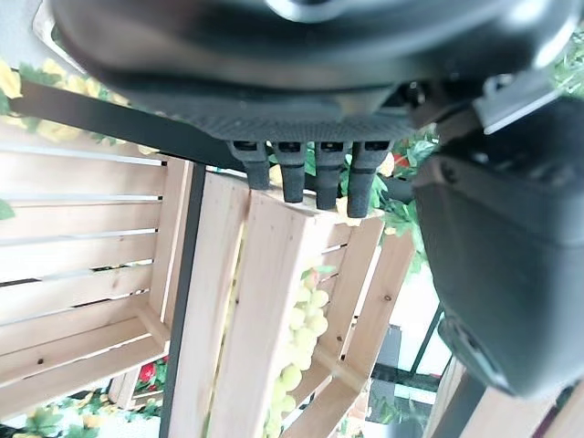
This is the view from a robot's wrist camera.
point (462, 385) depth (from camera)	13.3in
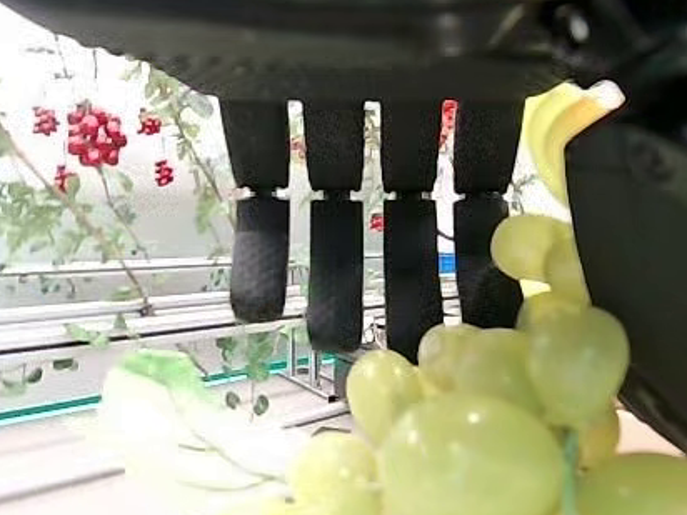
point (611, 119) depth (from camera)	2.7in
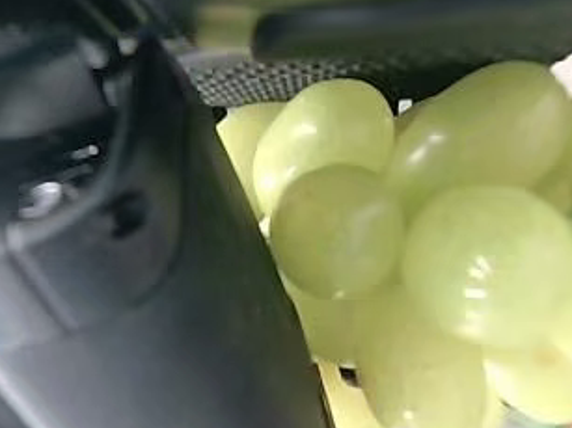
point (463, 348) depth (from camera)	3.7in
